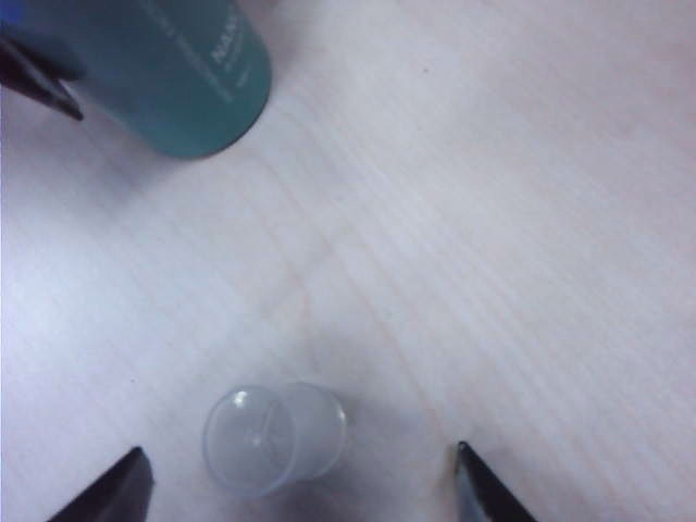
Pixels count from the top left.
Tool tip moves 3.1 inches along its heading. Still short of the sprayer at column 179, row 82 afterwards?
nope
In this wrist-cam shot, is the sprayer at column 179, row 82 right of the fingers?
nope
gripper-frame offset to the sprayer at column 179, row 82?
left by 1.3 inches, up by 2.2 inches, forward by 2.3 inches
